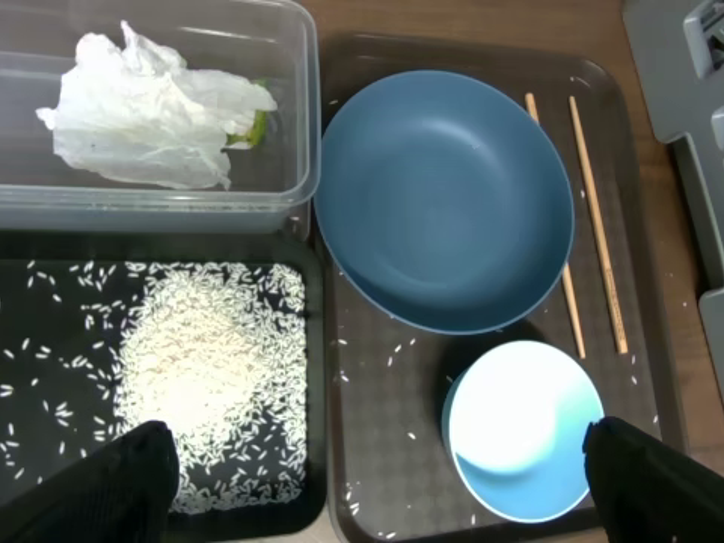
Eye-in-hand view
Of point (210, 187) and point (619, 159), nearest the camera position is point (210, 187).
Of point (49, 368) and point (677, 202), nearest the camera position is point (49, 368).
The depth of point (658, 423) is 401 millimeters.
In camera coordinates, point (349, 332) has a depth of 362 millimeters.
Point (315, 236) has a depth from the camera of 364 millimeters.
